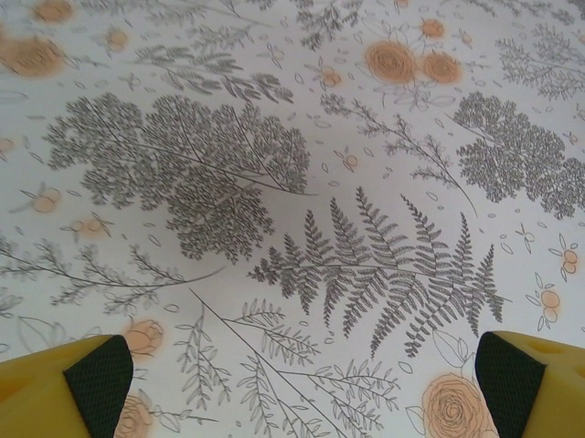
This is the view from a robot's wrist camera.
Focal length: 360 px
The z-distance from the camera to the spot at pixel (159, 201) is 207 mm.
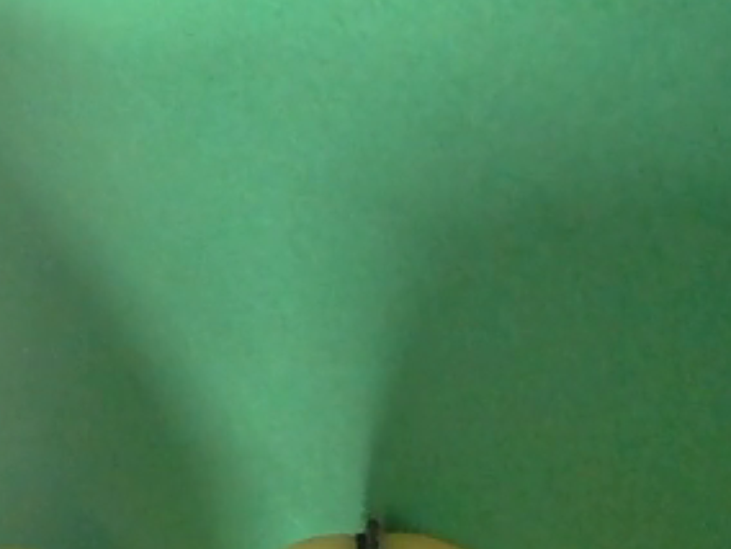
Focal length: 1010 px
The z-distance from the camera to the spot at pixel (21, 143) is 120 mm.
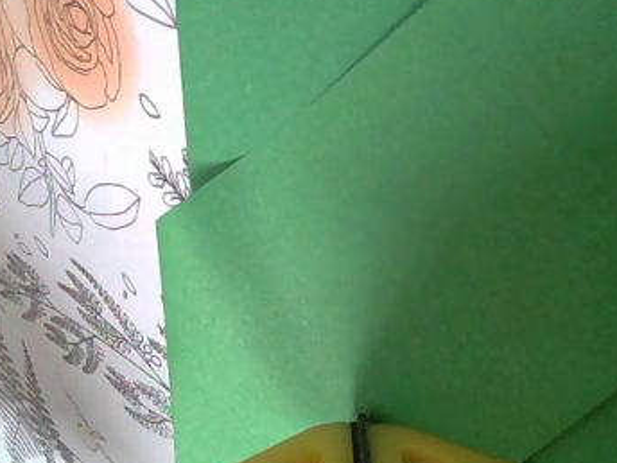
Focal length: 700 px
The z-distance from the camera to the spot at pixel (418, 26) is 64 mm.
